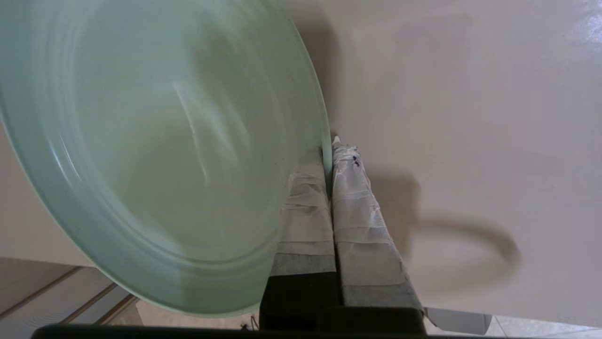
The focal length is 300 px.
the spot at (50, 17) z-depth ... 165 mm
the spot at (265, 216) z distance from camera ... 187 mm
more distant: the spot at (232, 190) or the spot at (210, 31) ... the spot at (232, 190)
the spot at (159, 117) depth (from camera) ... 201 mm
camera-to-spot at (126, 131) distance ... 202 mm
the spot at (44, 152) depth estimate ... 189 mm
